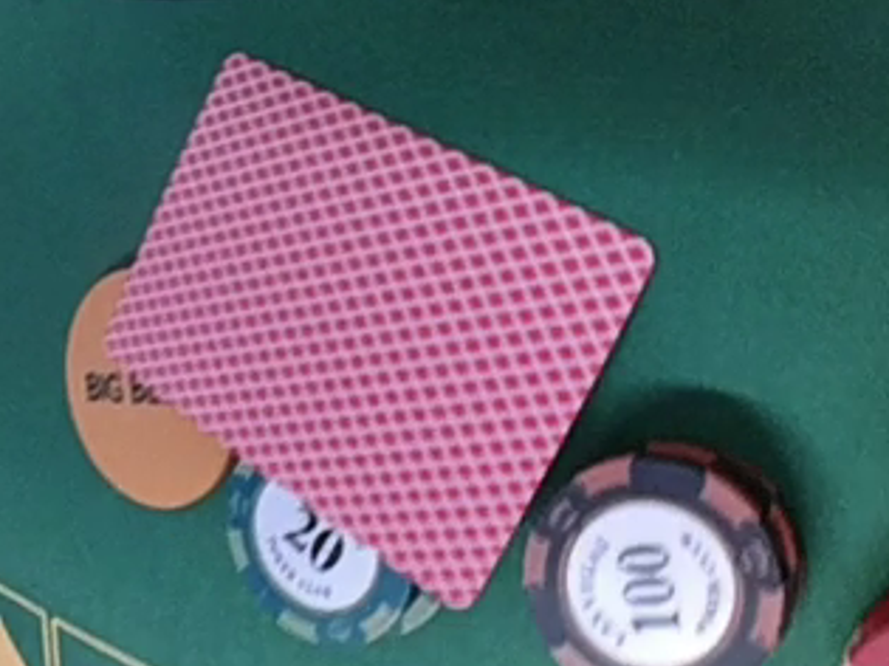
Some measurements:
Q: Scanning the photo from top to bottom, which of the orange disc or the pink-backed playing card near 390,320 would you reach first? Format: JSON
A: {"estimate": "the pink-backed playing card"}
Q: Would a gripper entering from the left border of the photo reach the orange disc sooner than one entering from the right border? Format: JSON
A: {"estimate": "yes"}
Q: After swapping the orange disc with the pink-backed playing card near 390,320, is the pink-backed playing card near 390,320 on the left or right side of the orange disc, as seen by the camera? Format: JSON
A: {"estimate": "left"}
